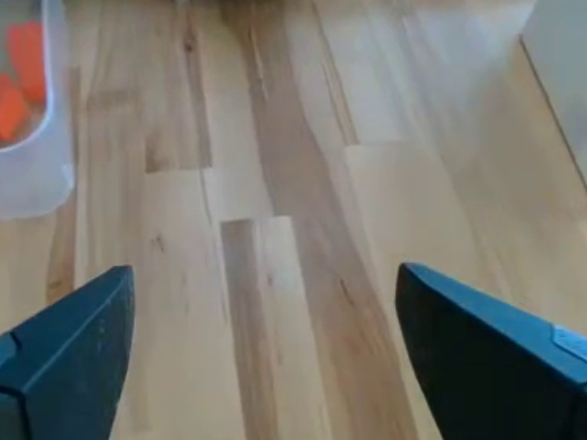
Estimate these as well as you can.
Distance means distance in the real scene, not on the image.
1. Please compute the straight-line distance between the spot at [565, 111] and the spot at [22, 222].
Somewhere around 14.6 inches.
2. Could you check if the spot at [239, 301] is closer to the camera than 20 inches? (Y/N)
Y
3. Find out if the spot at [412, 407] is farther than 20 inches from the camera
(Y/N)
N
